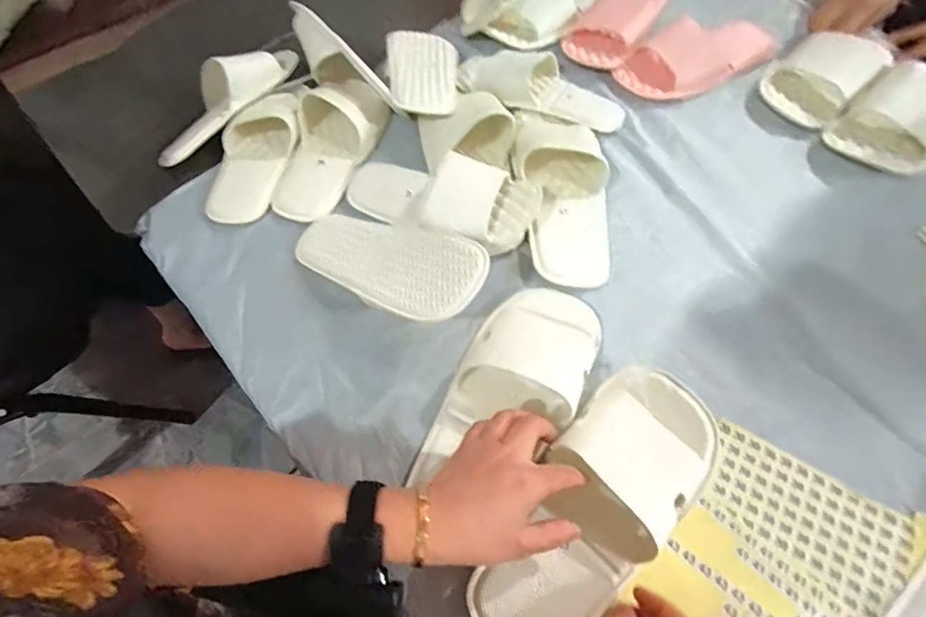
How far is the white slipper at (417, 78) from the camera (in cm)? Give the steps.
Opposite edges: (420, 31), (420, 115)
Actual span across the view: about 11.3 cm
Apparent span = 115 - 31 = 84 px
Focal length: about 480 px
Depth = focal length * actual span / apparent span = 480 * 11.3 / 84 = 64.6 cm
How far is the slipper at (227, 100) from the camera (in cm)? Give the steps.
Opposite edges: (158, 162), (295, 53)
Actual span across the view: about 23.6 cm
Apparent span = sqrt((295 - 158)^2 + (162 - 53)^2) = 175 px
Depth = focal length * actual span / apparent span = 480 * 23.6 / 175 = 64.7 cm
